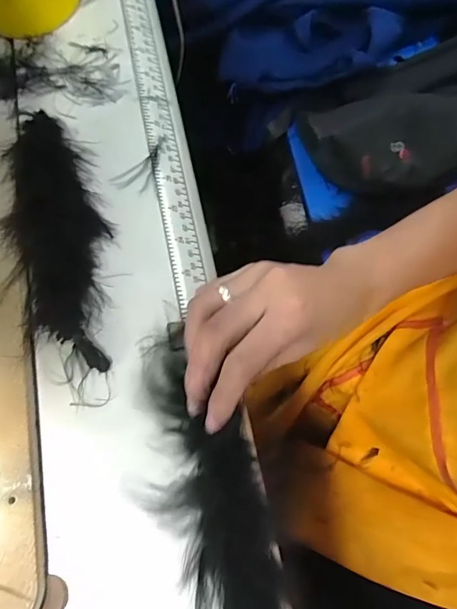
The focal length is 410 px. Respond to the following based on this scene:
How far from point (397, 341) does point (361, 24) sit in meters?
0.542

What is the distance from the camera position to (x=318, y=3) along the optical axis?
0.668 metres

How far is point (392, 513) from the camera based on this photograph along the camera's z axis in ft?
1.128

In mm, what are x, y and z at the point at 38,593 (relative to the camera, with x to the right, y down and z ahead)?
(-100, 153, 213)

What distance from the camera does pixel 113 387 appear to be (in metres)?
0.246

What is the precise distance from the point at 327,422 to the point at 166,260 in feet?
0.909

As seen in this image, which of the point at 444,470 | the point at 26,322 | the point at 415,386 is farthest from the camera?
the point at 415,386

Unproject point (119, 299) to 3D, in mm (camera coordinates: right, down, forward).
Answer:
(-70, -2, 264)

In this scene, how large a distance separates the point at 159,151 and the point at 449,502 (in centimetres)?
36.7

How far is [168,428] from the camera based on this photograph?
9.22 inches

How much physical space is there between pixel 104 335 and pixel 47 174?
12.1 cm

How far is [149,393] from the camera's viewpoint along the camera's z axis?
242 millimetres

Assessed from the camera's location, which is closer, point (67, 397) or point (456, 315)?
point (67, 397)

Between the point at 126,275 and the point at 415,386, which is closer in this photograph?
the point at 126,275

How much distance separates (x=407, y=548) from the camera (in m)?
0.328

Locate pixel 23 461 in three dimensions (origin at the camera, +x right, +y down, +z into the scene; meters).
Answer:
(-0.117, 0.091, 0.235)

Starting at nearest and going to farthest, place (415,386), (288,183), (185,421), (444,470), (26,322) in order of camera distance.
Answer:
1. (185,421)
2. (26,322)
3. (444,470)
4. (415,386)
5. (288,183)

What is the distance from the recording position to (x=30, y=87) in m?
0.329

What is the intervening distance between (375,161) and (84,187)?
40.4 centimetres

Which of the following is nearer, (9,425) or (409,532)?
(9,425)

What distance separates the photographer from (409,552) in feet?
1.070

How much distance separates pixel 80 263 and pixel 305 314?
0.151m

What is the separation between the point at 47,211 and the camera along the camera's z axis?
10.83 inches
